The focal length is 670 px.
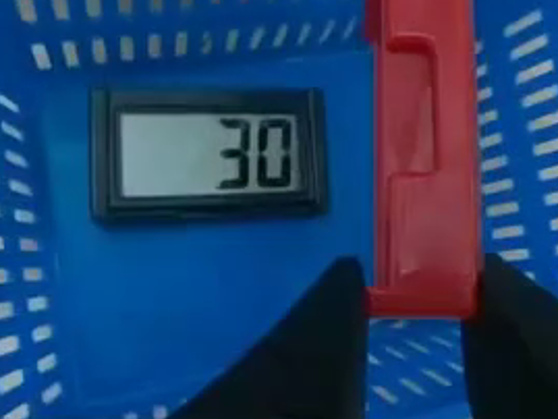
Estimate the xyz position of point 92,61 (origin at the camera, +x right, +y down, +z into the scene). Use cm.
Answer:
(-4.9, -3.9, 18.1)

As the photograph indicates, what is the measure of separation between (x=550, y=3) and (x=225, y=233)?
0.355 feet

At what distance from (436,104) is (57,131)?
4.82 inches

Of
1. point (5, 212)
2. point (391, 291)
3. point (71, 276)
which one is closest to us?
point (391, 291)

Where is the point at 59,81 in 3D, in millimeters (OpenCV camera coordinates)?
(-58, -35, 186)

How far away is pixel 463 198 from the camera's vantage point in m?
0.093

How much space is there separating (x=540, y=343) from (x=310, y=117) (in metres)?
0.130

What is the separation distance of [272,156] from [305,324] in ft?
0.369

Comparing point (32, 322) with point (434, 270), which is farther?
point (32, 322)

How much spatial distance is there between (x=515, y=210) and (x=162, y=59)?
0.109 meters

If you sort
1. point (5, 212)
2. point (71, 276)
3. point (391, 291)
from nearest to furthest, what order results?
1. point (391, 291)
2. point (5, 212)
3. point (71, 276)

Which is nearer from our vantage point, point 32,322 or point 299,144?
point 32,322

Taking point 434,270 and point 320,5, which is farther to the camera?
point 320,5

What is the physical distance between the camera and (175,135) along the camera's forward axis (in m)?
0.184

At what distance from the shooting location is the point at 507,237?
7.71 inches

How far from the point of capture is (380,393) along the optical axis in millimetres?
159

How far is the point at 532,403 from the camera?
6.8 centimetres

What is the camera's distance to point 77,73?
0.186 meters

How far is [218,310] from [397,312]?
4.22 inches

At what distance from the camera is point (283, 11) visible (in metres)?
0.175

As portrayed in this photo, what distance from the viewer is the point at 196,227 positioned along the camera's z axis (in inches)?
7.57

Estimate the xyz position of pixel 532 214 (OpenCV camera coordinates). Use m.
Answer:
(0.072, 0.002, 0.186)

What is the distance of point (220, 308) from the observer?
191 mm
